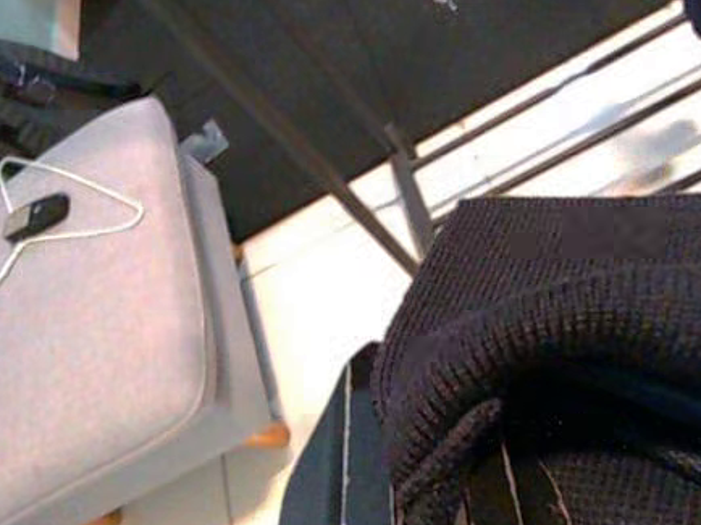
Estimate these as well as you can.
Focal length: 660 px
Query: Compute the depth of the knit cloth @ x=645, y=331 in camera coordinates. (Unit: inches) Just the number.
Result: 2.6
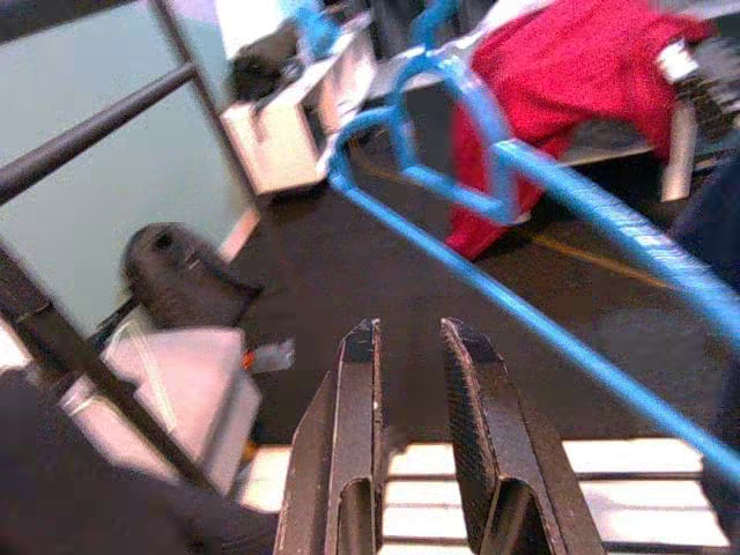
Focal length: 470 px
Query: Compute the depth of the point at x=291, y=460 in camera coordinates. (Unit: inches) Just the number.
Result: 2.7
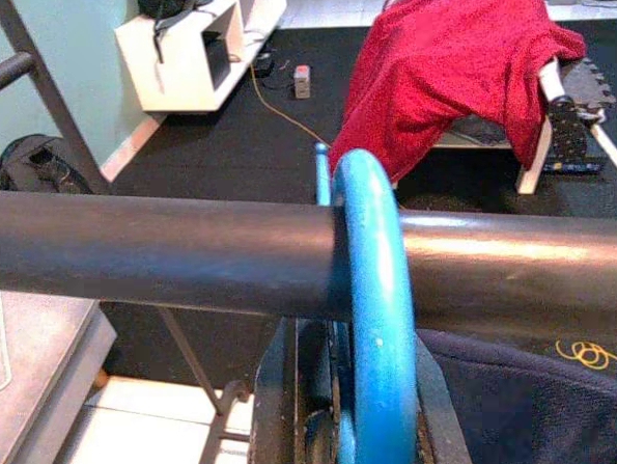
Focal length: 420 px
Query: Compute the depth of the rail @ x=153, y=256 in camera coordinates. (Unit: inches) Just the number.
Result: 3.0
